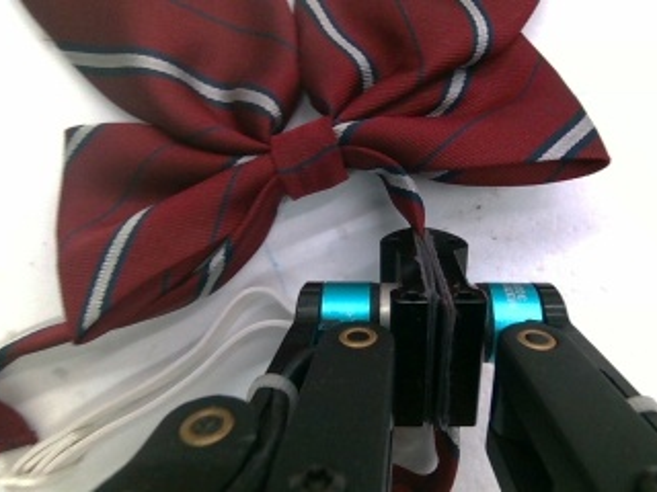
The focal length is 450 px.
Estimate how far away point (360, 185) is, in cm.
12.1
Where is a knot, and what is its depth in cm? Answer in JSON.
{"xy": [304, 148], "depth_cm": 10.8}
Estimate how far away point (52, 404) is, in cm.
11.4
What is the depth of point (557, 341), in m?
0.070
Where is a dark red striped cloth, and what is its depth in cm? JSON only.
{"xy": [444, 101], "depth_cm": 11.4}
